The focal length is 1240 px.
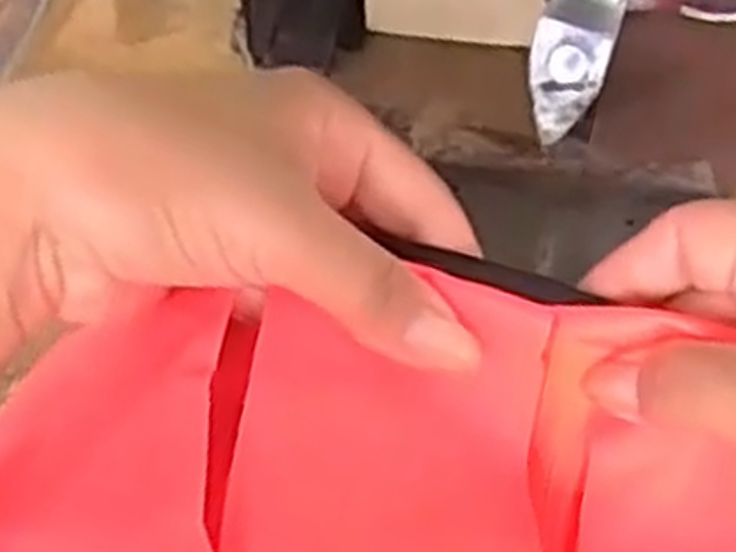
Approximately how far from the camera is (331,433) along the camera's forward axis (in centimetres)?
30.3

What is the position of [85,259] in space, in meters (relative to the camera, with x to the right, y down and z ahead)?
(-0.064, -0.003, 0.290)

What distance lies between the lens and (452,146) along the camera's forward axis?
521 millimetres

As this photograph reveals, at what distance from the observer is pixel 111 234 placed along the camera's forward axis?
0.284 metres

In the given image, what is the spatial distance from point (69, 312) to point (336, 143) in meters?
0.077

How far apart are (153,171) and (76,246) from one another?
0.091 ft

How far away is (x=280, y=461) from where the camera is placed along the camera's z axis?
0.980ft

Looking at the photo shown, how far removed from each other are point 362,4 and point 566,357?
285mm

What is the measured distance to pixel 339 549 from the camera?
29.8 centimetres

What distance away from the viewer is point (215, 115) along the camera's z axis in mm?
292

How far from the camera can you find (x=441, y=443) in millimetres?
308

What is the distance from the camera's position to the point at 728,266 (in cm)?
30.3

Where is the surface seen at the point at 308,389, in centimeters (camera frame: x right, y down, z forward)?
(-1.5, 2.8, 30.5)

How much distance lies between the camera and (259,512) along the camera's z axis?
0.295m

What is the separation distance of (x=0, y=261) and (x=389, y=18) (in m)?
0.319

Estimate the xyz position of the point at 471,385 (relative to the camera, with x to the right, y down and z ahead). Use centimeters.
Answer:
(2.6, 2.8, 31.3)

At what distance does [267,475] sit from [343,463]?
0.019m

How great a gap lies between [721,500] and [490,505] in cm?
5.9
